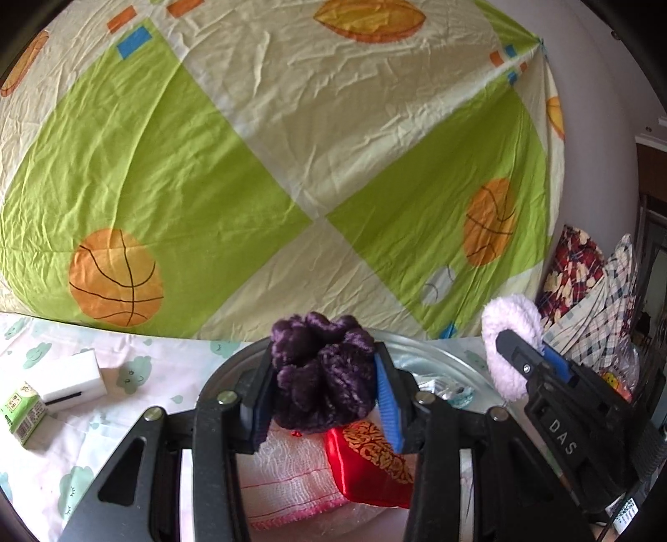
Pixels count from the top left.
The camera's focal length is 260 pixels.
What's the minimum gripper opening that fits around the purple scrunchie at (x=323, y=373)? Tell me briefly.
It measures about 43 mm.

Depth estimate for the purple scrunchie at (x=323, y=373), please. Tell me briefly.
99 mm from the camera.

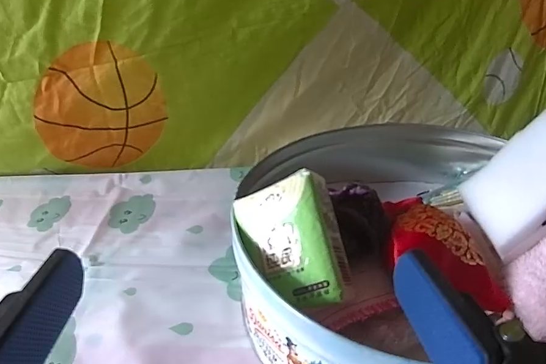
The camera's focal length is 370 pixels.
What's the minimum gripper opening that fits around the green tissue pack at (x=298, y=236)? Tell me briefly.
It measures about 47 mm.

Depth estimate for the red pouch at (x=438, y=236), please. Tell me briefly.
169 mm from the camera.

